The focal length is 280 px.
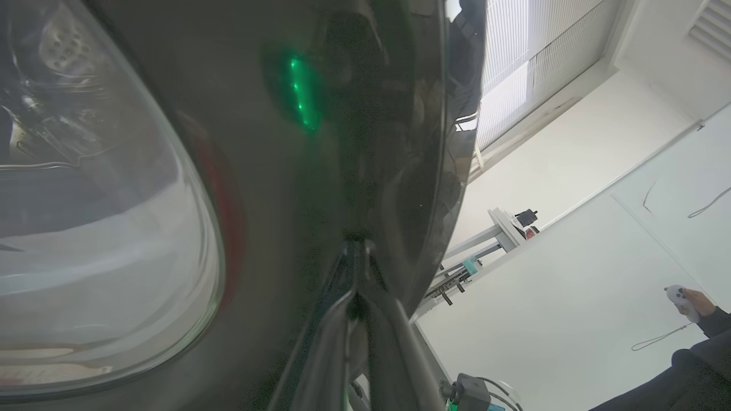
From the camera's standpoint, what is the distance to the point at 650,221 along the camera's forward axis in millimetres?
1258

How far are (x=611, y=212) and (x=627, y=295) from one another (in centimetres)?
39.7

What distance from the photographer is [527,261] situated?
1517 mm

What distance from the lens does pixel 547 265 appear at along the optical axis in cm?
145.5

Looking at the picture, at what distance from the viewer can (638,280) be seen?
1236mm

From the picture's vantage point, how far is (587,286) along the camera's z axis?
1.34 meters

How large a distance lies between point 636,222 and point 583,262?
300 millimetres

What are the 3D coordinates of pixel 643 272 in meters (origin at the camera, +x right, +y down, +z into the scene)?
(1.288, 0.349, 1.233)

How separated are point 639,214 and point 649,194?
0.11 m

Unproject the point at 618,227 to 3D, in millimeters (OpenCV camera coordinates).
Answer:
(1238, 152, 1320)

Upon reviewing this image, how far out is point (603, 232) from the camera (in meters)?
1.35

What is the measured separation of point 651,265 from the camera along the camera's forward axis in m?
1.22

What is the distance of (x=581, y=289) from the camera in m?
1.35
